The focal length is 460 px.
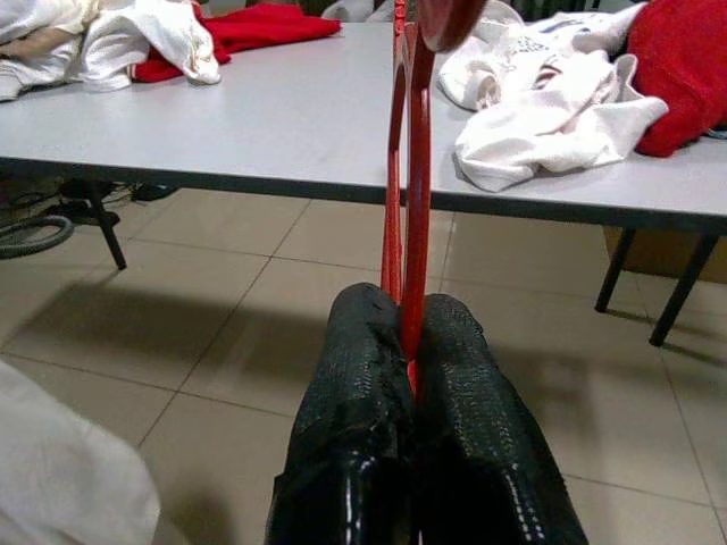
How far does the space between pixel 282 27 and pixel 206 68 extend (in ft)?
0.88

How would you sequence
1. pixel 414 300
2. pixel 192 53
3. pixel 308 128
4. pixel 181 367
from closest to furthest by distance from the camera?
pixel 414 300
pixel 308 128
pixel 192 53
pixel 181 367

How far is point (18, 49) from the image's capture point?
57.4 centimetres

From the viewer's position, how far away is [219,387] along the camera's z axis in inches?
41.93

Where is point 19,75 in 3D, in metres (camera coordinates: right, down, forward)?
(-0.434, -0.247, 0.574)

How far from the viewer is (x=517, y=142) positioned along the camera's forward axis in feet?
1.07

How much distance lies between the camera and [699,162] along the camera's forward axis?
1.143ft

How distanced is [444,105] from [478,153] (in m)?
0.17

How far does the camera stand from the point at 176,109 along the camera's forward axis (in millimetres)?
507

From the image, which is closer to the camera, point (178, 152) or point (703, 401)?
point (178, 152)

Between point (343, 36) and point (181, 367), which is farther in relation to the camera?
point (181, 367)

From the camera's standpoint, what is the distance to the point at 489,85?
43.7 cm

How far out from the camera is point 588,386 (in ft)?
3.33

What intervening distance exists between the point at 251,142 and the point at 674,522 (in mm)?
938

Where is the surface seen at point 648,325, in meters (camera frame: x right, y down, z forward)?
(0.713, 0.136, 1.151)

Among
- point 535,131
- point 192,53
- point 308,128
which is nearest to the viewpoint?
point 535,131

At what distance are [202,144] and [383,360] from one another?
40.2 centimetres

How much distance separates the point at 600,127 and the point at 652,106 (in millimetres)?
37

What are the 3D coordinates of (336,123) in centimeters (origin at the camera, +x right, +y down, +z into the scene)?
(-2.8, -14.5, 45.0)

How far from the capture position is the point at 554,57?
0.43 metres

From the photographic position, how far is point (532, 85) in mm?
411

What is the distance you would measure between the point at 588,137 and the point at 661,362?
3.039 ft

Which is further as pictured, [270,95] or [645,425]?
[645,425]
